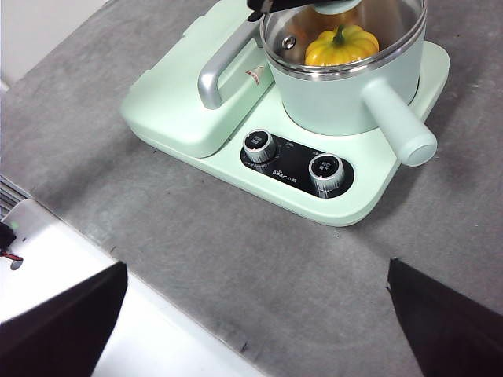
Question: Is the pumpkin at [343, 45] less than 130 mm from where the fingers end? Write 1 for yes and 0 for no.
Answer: 0

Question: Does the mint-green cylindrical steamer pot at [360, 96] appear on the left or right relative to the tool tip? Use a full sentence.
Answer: From the hand's current position, the mint-green cylindrical steamer pot at [360, 96] is to the right.

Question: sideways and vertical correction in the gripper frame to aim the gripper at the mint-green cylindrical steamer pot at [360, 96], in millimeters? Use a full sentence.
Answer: To line the gripper up with the mint-green cylindrical steamer pot at [360, 96] in its own frame, it should move 95 mm to the right and 32 mm up.

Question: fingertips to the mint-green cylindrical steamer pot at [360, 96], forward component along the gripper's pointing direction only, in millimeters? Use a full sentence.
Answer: Along where the gripper points, the separation between its tips and the mint-green cylindrical steamer pot at [360, 96] is 235 mm.

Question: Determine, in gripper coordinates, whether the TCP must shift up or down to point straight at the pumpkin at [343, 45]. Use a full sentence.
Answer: In gripper coordinates, the vertical direction toward the pumpkin at [343, 45] is up.

